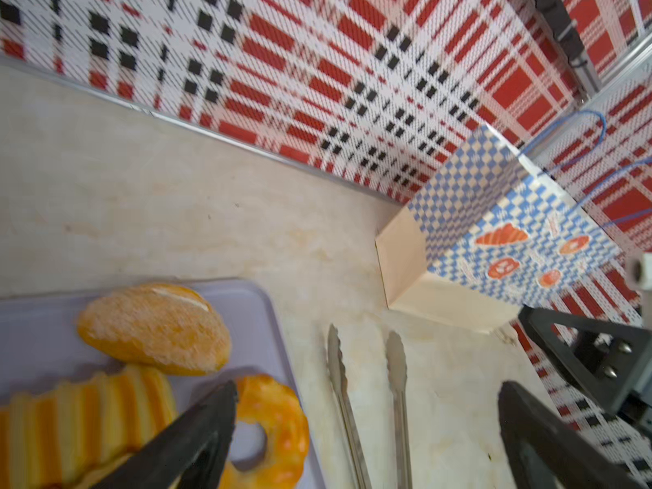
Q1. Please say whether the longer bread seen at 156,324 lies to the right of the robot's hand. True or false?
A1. false

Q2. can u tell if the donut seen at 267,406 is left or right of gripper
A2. left

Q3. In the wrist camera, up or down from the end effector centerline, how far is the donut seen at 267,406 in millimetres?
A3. down by 154

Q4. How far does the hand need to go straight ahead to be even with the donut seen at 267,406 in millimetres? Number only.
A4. 103

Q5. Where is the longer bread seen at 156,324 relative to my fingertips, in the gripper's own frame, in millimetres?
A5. left by 165, down by 65, forward by 107

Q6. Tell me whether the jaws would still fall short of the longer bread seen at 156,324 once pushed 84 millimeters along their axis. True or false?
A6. true

